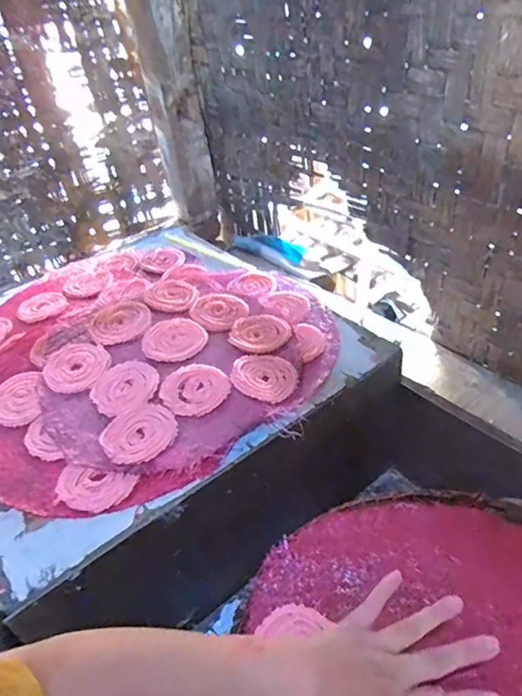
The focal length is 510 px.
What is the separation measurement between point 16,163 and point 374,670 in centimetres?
114.7

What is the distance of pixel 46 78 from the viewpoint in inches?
40.64

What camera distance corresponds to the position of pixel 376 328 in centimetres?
92.0

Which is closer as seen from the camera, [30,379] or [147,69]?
[30,379]

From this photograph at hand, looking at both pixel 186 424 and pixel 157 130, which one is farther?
pixel 157 130

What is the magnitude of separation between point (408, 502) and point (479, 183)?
1.463ft

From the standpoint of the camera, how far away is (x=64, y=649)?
35.9 centimetres

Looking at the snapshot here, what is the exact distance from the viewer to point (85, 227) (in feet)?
3.97

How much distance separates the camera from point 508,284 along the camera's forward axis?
2.410ft

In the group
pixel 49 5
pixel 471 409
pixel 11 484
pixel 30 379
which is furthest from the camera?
pixel 49 5

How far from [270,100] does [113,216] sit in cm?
50.2

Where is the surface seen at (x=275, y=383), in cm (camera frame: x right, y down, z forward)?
(1.8, 4.5, 63.5)

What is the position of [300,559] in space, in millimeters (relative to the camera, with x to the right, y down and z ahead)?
(38, 201, 488)

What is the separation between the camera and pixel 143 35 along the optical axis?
1058 mm

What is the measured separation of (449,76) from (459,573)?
0.59 m

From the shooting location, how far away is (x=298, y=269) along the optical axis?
3.911 feet

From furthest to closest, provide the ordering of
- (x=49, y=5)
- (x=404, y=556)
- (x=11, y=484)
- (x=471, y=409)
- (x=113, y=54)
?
(x=113, y=54)
(x=49, y=5)
(x=471, y=409)
(x=11, y=484)
(x=404, y=556)

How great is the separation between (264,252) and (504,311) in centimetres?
62.9

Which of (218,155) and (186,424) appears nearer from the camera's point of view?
(186,424)

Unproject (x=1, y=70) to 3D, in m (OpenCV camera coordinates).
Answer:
(-0.524, -0.560, 1.003)

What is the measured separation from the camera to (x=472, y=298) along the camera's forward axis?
2.646 ft

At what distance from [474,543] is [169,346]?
1.418 ft

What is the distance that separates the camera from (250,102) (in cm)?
104.2
